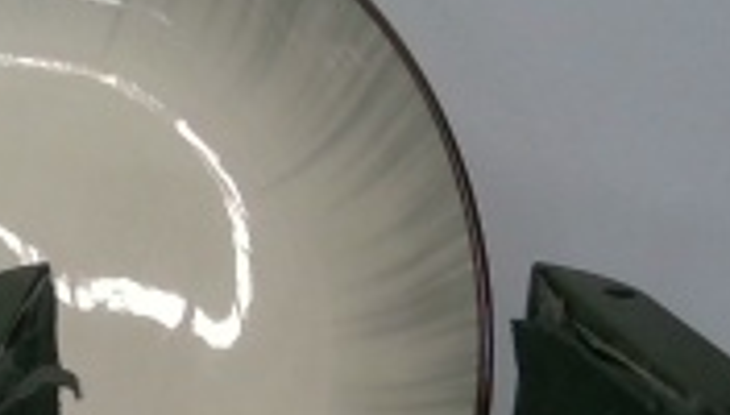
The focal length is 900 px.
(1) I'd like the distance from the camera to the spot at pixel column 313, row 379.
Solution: Roughly 5.7 inches.
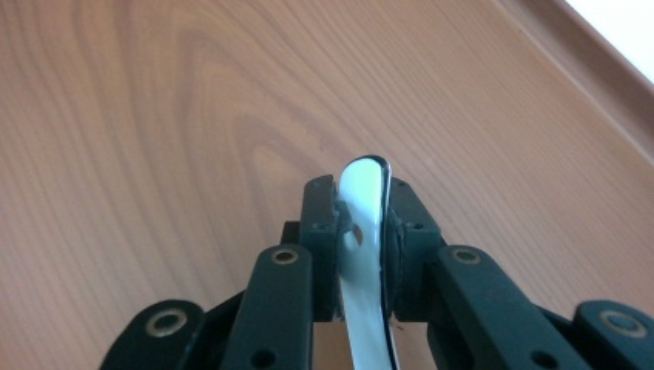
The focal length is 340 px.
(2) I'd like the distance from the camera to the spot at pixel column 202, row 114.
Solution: Roughly 5.4 inches.
